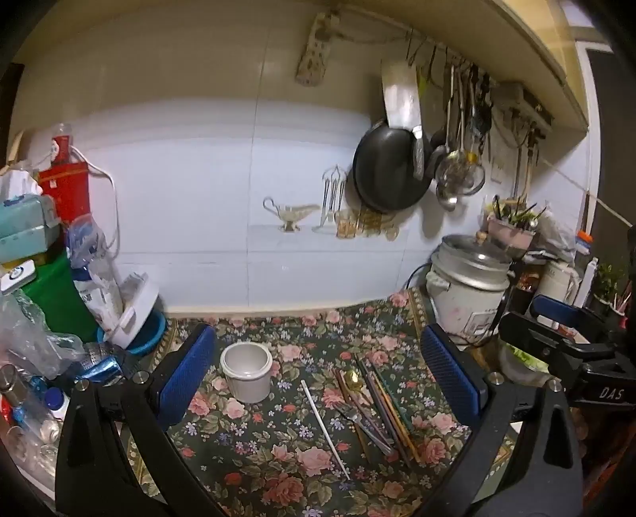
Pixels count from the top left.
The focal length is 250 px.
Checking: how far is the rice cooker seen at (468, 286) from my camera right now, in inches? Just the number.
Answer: 20.9
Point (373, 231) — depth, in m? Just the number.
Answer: 0.639
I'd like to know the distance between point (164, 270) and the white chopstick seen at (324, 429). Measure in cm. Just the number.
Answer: 50.0
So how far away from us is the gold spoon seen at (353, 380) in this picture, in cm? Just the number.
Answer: 46.2
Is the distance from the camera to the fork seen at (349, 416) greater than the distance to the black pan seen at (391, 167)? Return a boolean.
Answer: false
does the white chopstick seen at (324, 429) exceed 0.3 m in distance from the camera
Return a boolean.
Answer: true
